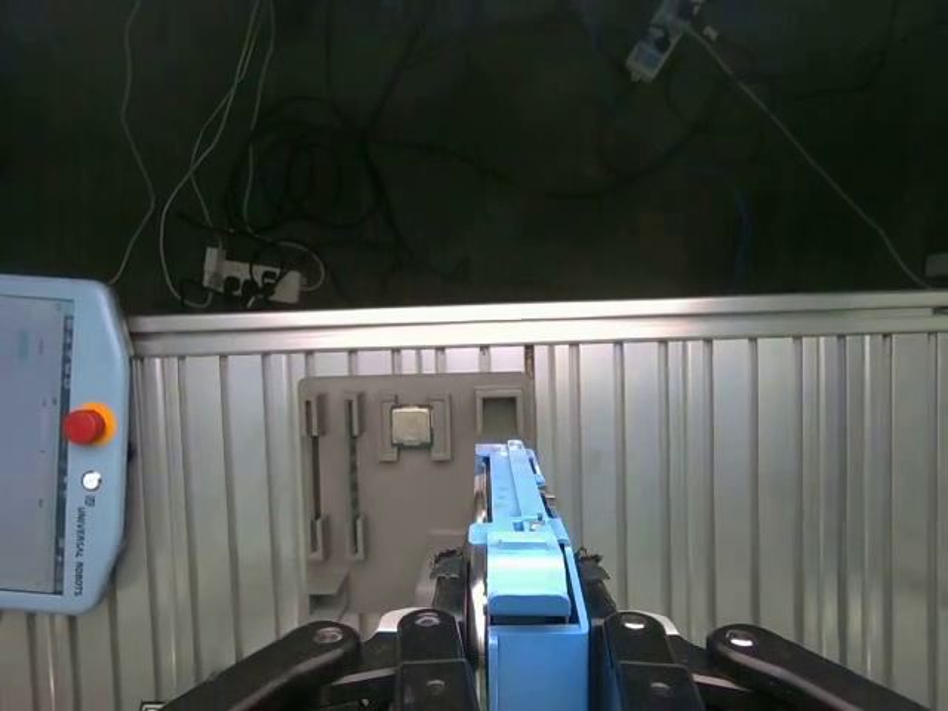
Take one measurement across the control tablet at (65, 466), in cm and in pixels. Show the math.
True span ≈ 29.2 cm
Edge pixels: (65, 279), (65, 612)
Apparent span = 612 - 279 = 333 px
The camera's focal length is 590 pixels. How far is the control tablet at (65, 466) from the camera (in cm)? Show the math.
Distance from the camera = focal length × true span / apparent span = 590 × 29.2 / 333 = 51.7 cm
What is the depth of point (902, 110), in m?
1.303
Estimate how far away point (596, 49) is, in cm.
130.5
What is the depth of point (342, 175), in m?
1.345
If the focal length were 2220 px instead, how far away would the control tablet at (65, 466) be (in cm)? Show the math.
Distance from the camera = focal length × true span / apparent span = 2220 × 29.2 / 333 = 194.7 cm
